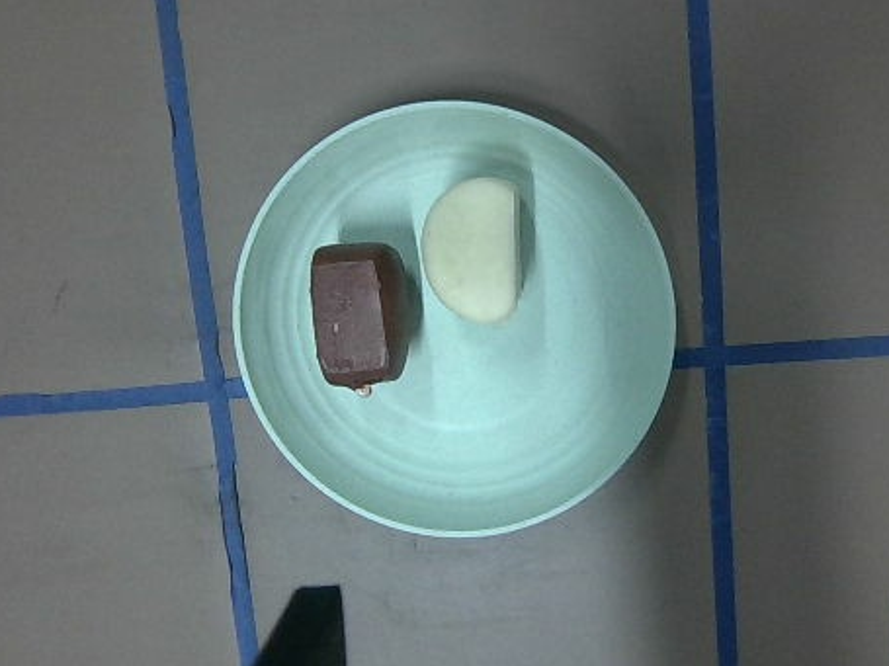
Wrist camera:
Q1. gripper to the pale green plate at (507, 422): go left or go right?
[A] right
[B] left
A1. [B]

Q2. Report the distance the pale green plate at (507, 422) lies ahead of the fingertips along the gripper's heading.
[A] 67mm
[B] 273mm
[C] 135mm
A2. [B]

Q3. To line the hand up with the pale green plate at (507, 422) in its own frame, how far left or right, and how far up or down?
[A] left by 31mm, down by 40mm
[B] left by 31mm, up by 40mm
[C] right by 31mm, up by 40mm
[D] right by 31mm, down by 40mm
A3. [A]

